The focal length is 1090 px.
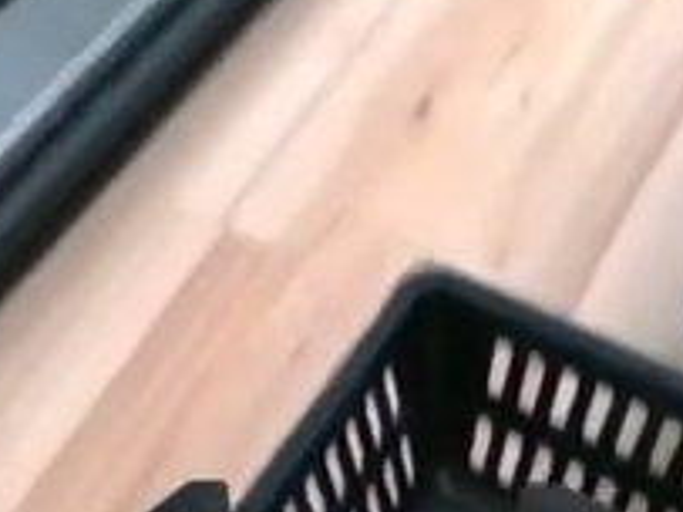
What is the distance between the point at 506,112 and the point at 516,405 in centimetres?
12.6

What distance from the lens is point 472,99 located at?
32.8cm

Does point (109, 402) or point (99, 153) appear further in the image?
point (99, 153)

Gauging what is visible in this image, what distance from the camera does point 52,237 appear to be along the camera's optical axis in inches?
11.69

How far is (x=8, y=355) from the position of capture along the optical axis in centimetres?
27.7

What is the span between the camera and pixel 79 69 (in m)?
0.317

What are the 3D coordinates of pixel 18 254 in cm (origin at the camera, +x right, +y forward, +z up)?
(-8.6, 28.8, 0.0)

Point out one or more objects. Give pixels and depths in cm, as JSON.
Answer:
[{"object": "basket", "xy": [644, 463], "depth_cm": 21.2}]

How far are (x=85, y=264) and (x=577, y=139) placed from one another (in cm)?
14.2

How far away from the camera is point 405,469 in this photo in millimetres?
231

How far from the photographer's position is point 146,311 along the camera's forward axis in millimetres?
284

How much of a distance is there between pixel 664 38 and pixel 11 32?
160.2 centimetres

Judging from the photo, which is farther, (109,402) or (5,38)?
(5,38)

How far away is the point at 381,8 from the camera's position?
35.7 cm

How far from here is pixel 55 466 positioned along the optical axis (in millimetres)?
255

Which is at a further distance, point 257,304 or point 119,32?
point 119,32

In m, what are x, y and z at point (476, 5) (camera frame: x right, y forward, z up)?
(0.042, 0.355, 0.078)

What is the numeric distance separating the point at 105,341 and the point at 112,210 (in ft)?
0.150
